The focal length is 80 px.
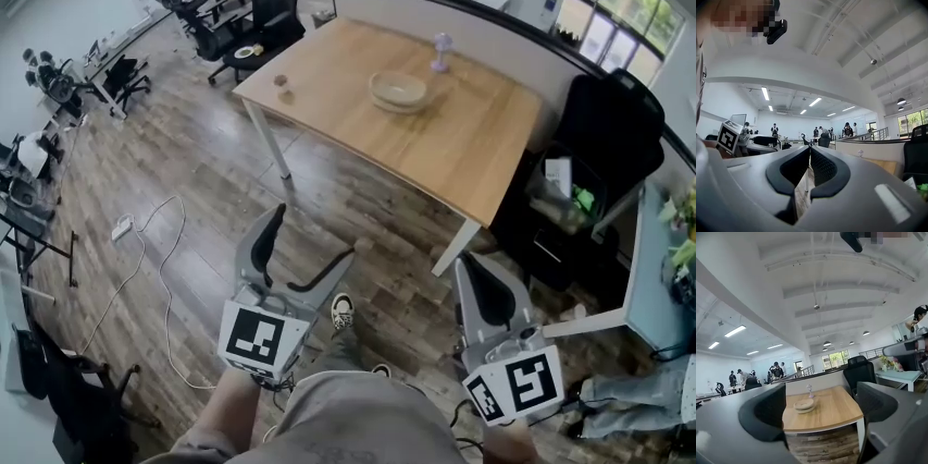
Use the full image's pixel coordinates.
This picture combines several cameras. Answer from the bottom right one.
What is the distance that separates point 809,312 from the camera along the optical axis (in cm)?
381.4

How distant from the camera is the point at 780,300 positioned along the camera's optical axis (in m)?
2.31

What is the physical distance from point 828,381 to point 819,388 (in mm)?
200

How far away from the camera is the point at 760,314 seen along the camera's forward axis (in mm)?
1276

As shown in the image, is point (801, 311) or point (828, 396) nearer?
point (828, 396)

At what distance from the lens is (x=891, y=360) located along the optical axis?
957mm

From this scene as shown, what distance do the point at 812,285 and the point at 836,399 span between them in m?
3.29

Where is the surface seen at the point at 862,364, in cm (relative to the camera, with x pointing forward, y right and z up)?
(111.3, 83.7, -28.6)

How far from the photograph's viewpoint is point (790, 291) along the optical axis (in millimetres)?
2436

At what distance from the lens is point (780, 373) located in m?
3.13

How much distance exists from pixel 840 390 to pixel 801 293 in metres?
3.06

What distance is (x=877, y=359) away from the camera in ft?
3.79

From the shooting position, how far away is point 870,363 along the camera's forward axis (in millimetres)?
1075

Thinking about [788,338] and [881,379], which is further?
[788,338]

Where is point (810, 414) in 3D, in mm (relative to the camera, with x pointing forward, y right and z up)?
(617, -34, -644)

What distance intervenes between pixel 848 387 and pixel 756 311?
210.9 centimetres

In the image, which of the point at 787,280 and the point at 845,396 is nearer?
the point at 845,396
